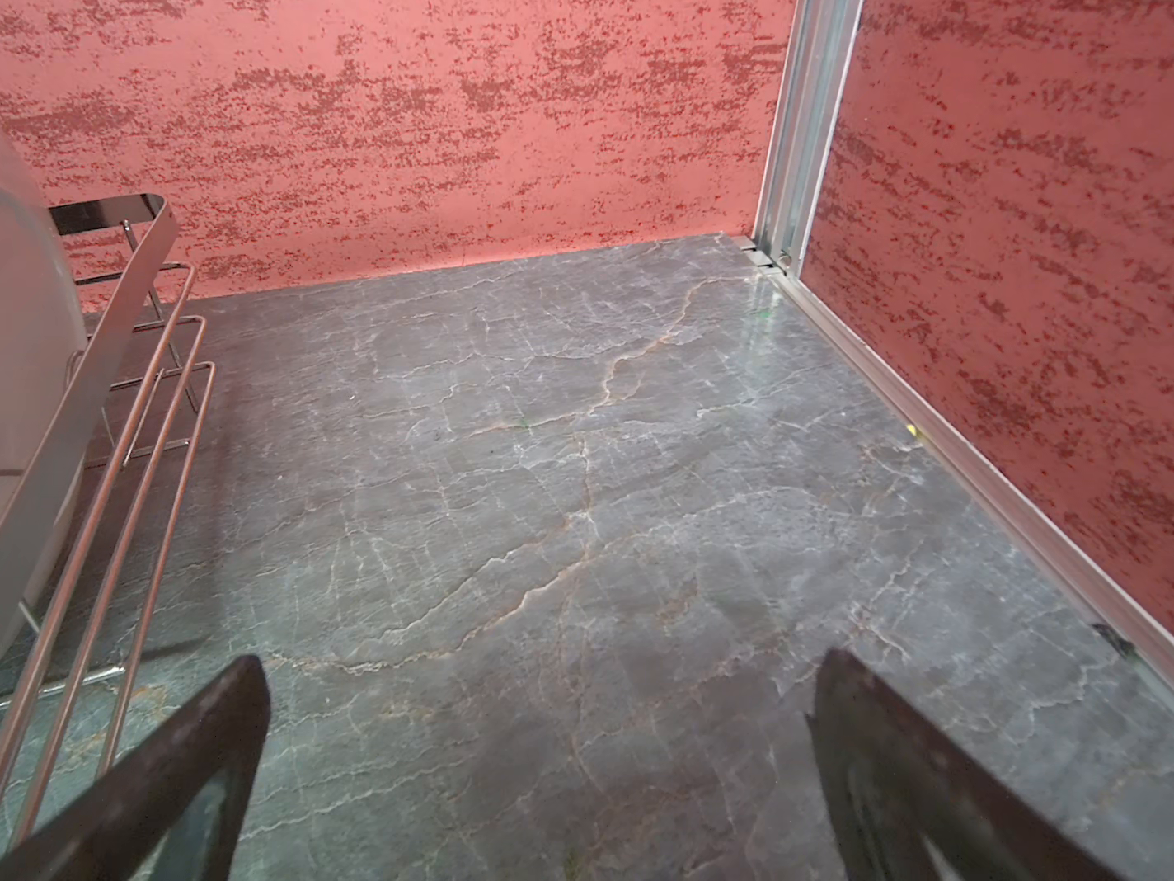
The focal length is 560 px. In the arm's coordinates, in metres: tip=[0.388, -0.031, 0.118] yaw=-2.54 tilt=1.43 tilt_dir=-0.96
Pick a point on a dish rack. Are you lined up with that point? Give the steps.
Dish rack: at (92, 380)
Spot straight below the gripper: below the picture
Error right in the picture ≈ -0.146 m
Error up in the picture ≈ 0.107 m
Picture right, in the arm's axes = (cos(yaw), sin(yaw)) = (cos(-2.54), sin(-2.54)) = (-0.824, -0.566)
Picture up, in the arm's axes = (-sin(yaw), cos(yaw)) = (0.566, -0.824)
Move = error right · picture right + error up · picture up = -0.146 · (-0.824, -0.566) + 0.107 · (0.566, -0.824) = (0.181, -0.006) m
New position = tip + move = (0.388, -0.031) + (0.181, -0.006) = (0.569, -0.037) m
Distance to move = √(0.181² + (-0.006)²) = 0.181 m
Lined up (within 0.02 m)? 0.181 ≥ 0.02, so no
